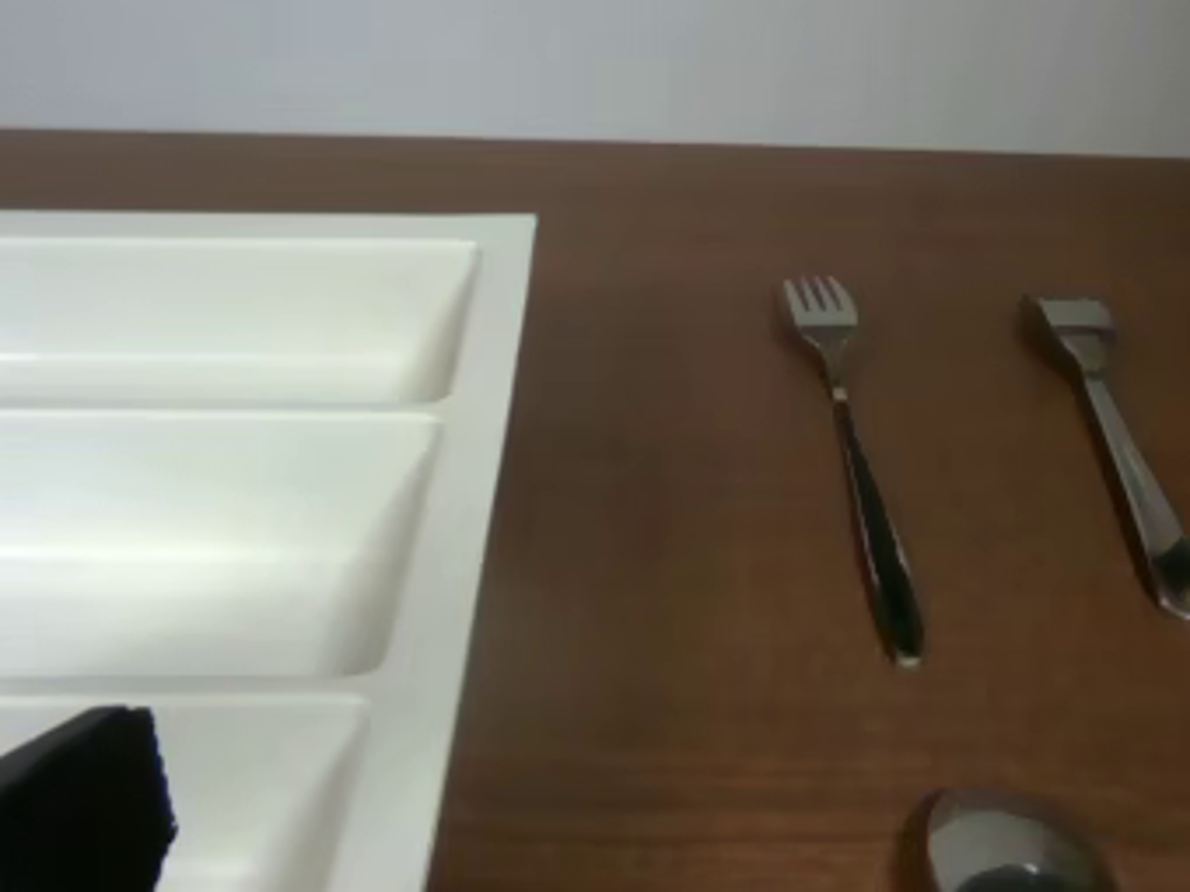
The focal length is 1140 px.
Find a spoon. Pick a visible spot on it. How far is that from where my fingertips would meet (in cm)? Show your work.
Where the fingertips would meet: at (694, 765), depth ~ 9.5 cm
Spoon: at (1023, 876), depth ~ 26.3 cm
Ahead = object depth - fingertip depth = 26.3 - 9.5 = 16.8 cm
Right of the fingertips ~ 7.6 cm
Down from the fingertips ~ 8.8 cm
Distance = sqrt(ahead**2 + right**2 + down**2) = sqrt(16.8**2 + 7.6**2 + 8.8**2) = 20.4 cm
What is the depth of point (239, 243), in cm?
40.9
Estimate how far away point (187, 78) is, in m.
0.594
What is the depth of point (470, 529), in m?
0.290
